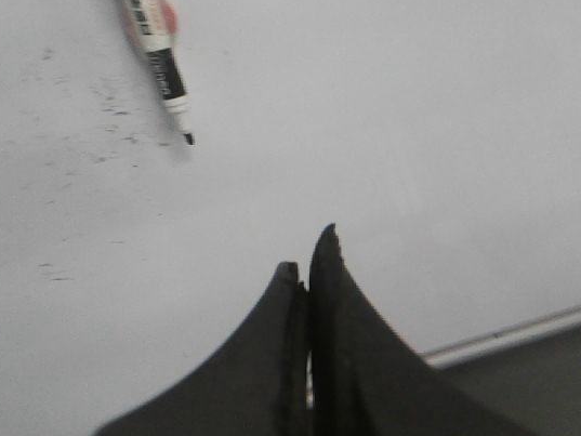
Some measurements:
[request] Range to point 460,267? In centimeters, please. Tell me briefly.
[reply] Measured from the camera, point 460,267 is 42.0 centimeters away.
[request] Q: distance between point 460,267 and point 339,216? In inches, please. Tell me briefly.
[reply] Taking depth into account, point 460,267 and point 339,216 are 4.4 inches apart.
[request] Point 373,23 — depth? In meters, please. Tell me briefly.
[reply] From where the picture was taken, point 373,23 is about 0.336 meters away.
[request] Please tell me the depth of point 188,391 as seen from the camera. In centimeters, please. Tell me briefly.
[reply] In this image, the depth of point 188,391 is roughly 7.1 centimeters.
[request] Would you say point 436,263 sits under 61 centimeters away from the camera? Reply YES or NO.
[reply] YES.
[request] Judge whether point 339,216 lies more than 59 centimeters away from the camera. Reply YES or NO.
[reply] NO.
